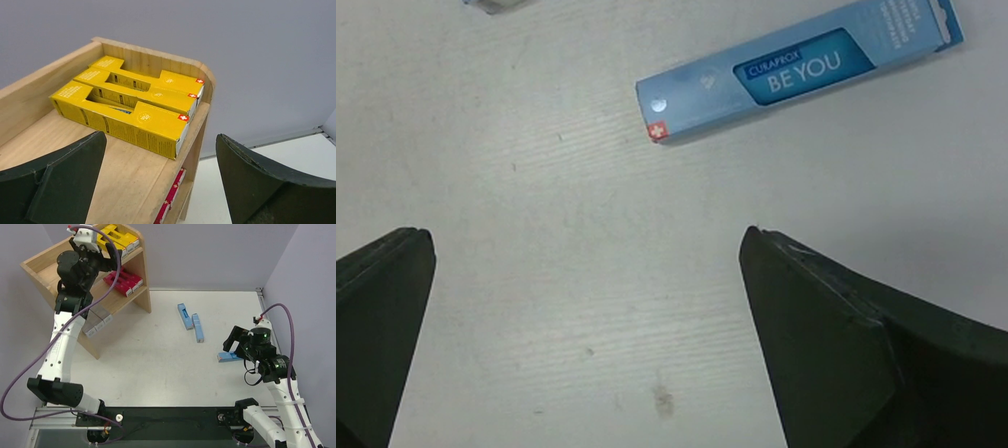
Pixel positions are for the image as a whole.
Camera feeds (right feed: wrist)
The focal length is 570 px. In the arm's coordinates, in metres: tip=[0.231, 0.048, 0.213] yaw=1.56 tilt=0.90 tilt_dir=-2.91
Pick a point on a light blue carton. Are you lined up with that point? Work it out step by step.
Light blue carton: pixel (794, 79)
Spot straight below the gripper: (680, 184)
Error right in the image ≈ 0.065 m
Error up in the image ≈ 0.062 m
Image right, in the arm's axes = (cos(yaw), sin(yaw)) = (cos(1.56), sin(1.56)) = (0.011, 1.000)
Image up, in the arm's axes = (-sin(yaw), cos(yaw)) = (-1.000, 0.011)
Move = error right · image right + error up · image up = 0.065 · (0.011, 1.000) + 0.062 · (-1.000, 0.011) = (-0.061, 0.066) m
Target = tip + move = (0.231, 0.048) + (-0.061, 0.066) = (0.170, 0.114) m
Distance to move = √((-0.061)² + 0.066²) = 0.090 m
Lined up (within 0.02 m)? 0.090 ≥ 0.02, so no
